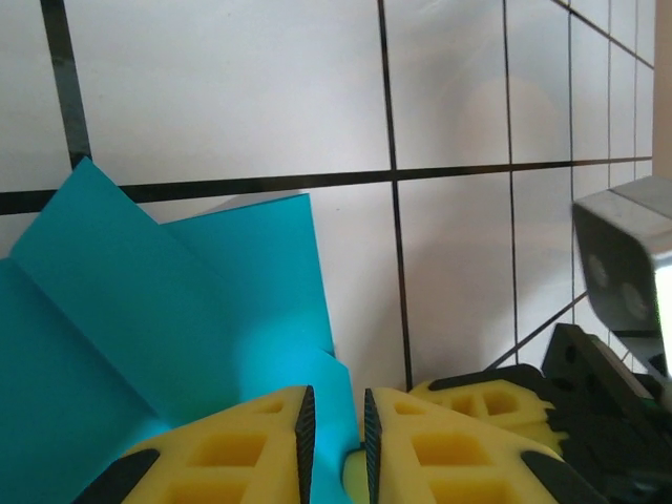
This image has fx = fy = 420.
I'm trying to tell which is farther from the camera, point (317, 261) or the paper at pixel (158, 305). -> Point (317, 261)
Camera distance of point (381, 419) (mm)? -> 73 millimetres
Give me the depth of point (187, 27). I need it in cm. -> 9.5 centimetres
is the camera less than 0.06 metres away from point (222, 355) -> No
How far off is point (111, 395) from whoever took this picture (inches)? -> 3.4 inches
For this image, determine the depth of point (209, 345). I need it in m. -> 0.102 metres
